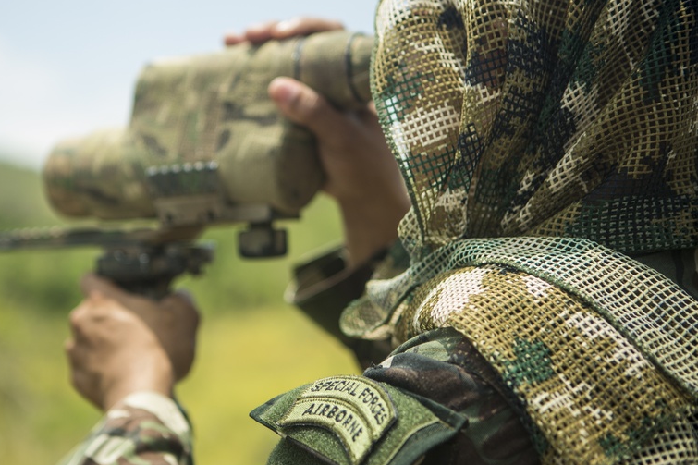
d(the shoulder patch at pixel [360, 425], the tan camouflage wrap at pixel [213, 130]):
0.438m.
object width the tan camouflage wrap at pixel [213, 130]:
0.145m.
more distant of the shoulder patch at pixel [360, 425] / the tan camouflage wrap at pixel [213, 130]:
The tan camouflage wrap.
